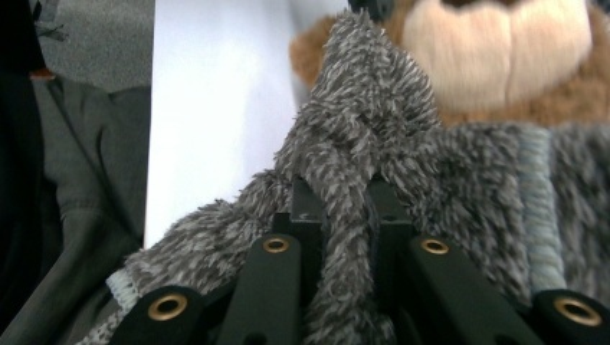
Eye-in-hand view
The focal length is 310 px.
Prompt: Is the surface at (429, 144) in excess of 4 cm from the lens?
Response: yes

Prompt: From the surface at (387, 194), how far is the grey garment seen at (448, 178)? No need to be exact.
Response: I get 2 cm.

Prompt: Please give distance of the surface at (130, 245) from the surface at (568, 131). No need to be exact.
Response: It's about 29 cm.

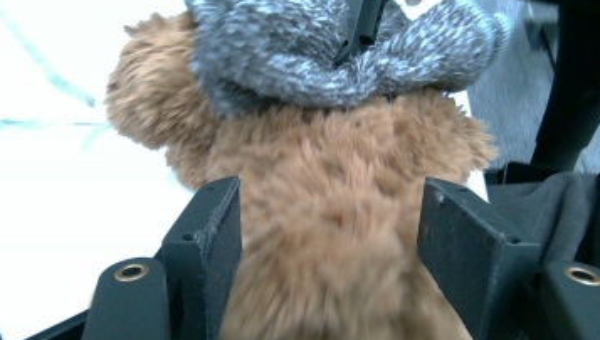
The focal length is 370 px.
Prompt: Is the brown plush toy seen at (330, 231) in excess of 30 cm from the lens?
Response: no

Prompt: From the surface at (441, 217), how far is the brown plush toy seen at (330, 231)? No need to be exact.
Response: I get 5 cm.

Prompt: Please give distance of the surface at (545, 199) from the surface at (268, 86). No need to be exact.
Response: It's about 32 cm.

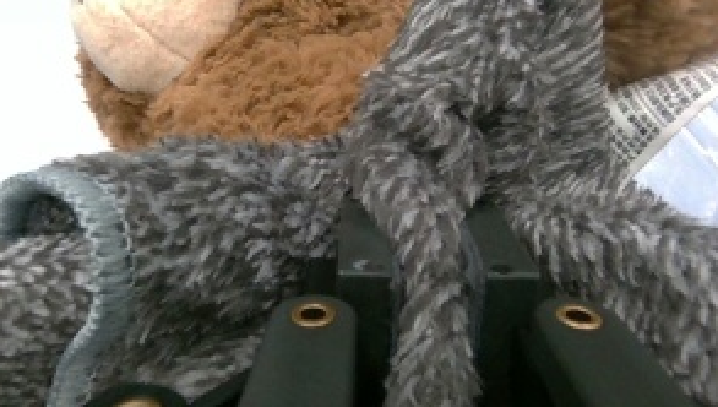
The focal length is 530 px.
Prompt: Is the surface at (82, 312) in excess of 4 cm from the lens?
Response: yes

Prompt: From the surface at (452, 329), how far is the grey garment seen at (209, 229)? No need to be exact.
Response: I get 4 cm.

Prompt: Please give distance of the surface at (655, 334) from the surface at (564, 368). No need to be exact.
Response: It's about 3 cm.

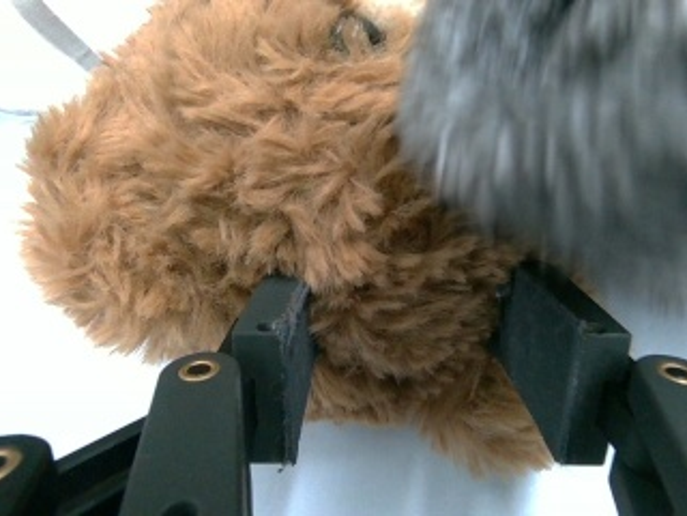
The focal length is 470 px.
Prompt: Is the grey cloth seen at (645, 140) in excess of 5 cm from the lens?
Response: yes

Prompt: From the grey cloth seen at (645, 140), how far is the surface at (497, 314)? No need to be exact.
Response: I get 4 cm.

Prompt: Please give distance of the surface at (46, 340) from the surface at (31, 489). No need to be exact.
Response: It's about 17 cm.

